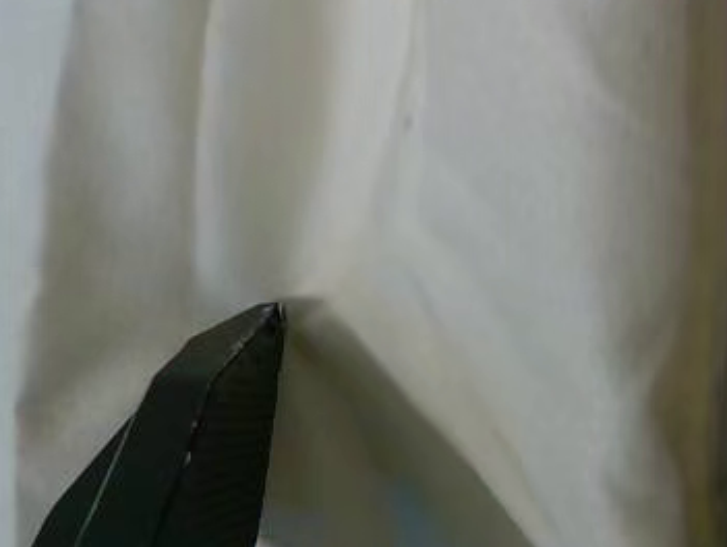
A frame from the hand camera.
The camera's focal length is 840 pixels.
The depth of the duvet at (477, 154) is 0.075 m.
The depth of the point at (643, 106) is 0.066 m.
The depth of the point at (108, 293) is 0.109 m.
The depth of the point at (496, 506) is 0.101 m.
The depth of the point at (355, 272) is 0.107 m.
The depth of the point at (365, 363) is 0.108 m.
